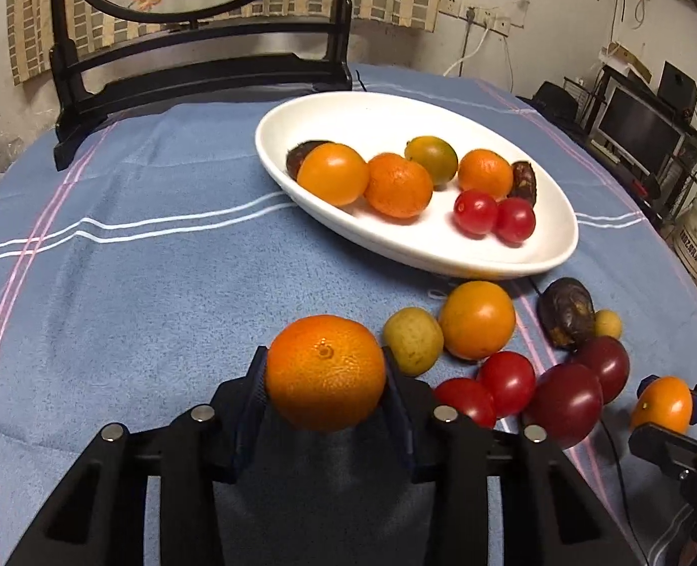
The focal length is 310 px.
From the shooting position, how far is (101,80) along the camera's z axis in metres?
0.611

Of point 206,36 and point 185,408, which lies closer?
point 185,408

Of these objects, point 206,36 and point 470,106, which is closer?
point 206,36

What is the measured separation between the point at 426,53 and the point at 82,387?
1.244 meters

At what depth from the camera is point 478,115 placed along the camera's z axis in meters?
0.398

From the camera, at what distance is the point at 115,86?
0.759 ft

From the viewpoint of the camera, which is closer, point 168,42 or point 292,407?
point 292,407

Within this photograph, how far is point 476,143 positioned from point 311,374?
29.5 centimetres

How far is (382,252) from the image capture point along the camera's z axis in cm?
14.5

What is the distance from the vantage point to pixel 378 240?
5.17 inches

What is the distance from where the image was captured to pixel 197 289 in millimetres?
143

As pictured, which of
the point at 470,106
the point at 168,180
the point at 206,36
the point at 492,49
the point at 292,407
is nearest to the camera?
the point at 292,407

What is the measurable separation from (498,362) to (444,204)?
0.128 meters

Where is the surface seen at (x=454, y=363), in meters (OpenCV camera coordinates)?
(0.051, 0.038, 0.138)

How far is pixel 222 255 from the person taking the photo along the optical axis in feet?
0.522

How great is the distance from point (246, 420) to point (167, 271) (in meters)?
0.108

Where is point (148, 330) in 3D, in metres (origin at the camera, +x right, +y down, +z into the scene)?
(-0.094, 0.023, 0.123)

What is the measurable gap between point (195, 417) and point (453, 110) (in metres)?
0.479

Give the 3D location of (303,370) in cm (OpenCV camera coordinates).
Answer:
(-1.4, 2.7, 9.3)

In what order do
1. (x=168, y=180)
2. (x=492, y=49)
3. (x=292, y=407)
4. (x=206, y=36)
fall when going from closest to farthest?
(x=292, y=407), (x=168, y=180), (x=206, y=36), (x=492, y=49)

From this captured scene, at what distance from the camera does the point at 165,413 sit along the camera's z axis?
101 mm

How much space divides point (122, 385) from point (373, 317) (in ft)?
0.400

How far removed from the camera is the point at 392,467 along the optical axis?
0.105 m
